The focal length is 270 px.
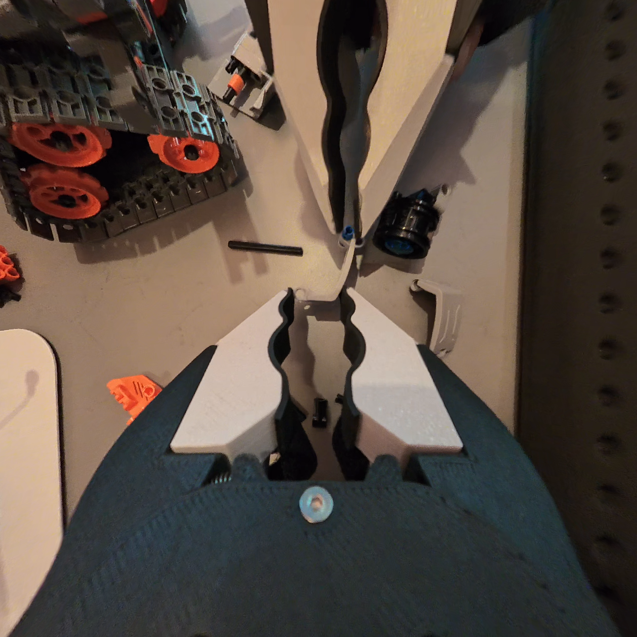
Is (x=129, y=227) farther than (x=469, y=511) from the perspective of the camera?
Yes

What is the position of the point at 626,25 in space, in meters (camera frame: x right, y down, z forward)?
(0.157, -0.149, 0.136)

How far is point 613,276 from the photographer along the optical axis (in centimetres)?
12.7

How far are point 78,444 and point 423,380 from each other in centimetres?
21.5

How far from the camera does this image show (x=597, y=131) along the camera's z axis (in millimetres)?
134

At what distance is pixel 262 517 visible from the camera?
4.7cm

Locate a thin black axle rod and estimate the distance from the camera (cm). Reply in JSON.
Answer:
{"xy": [265, 248], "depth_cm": 16.4}

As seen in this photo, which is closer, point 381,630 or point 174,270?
point 381,630

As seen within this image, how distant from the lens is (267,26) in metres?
0.094

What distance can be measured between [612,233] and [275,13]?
0.568ft

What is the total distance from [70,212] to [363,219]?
17.9 centimetres

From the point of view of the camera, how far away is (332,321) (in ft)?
0.529

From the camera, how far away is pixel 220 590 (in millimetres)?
40

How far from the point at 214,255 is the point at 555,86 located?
213mm

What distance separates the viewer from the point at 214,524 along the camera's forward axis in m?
0.047

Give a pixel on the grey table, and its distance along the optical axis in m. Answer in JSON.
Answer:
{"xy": [172, 293], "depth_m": 0.173}

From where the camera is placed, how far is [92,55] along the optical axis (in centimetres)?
11.4

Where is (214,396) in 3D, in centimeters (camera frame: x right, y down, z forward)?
(-2.9, 2.2, 7.5)

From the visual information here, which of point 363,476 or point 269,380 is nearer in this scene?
point 269,380
